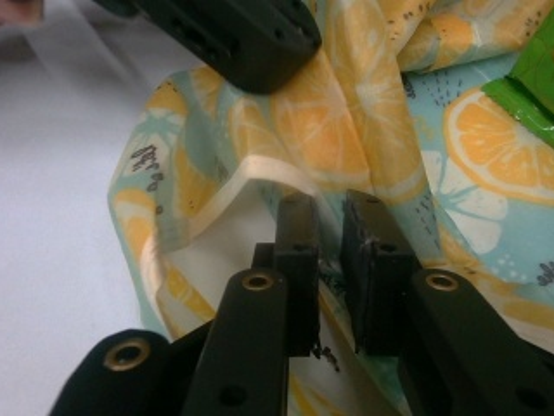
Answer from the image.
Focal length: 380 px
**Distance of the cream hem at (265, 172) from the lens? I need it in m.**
0.086 metres

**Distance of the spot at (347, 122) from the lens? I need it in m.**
0.092 metres

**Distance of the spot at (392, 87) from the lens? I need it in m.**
0.084 metres

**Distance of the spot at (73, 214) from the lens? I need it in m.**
0.129 metres

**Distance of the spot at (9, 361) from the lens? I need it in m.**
0.108 metres

